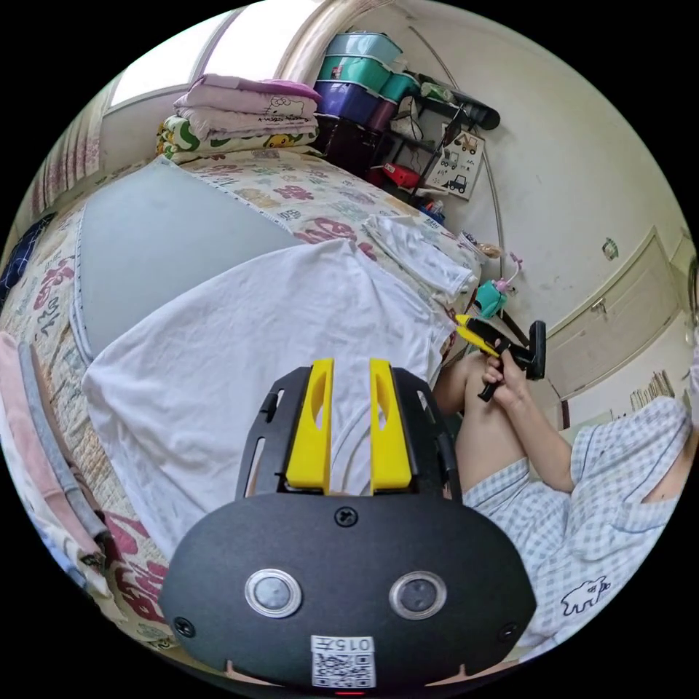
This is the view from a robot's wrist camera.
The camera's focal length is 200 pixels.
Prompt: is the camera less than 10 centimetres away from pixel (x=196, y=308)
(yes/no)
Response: No

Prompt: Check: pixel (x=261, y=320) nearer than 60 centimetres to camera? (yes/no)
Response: Yes

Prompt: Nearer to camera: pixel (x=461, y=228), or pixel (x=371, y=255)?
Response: Pixel (x=371, y=255)

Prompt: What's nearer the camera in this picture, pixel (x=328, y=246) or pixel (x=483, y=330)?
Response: Pixel (x=483, y=330)

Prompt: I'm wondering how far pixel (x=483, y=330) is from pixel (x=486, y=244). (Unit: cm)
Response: Around 172.6 centimetres

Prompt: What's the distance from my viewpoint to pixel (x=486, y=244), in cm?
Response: Around 140.1 centimetres

